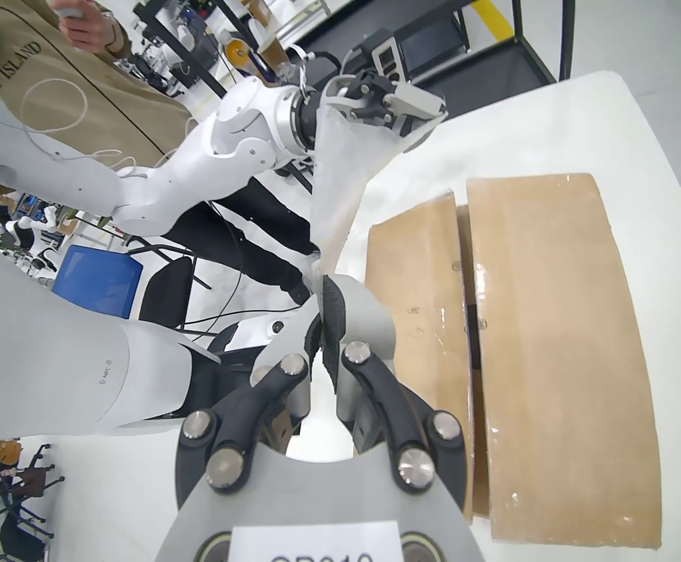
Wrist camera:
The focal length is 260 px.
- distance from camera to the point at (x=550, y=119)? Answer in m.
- Roughly 0.416 m.
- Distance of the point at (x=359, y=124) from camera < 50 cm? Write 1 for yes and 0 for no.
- 1
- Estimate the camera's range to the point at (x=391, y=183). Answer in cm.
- The camera is 56.1 cm from the point at (x=391, y=183).
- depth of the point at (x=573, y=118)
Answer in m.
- Estimated at 0.394 m.
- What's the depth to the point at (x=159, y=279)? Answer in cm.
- I'd estimate 131.0 cm.
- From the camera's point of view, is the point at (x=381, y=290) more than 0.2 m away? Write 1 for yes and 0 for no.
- 1
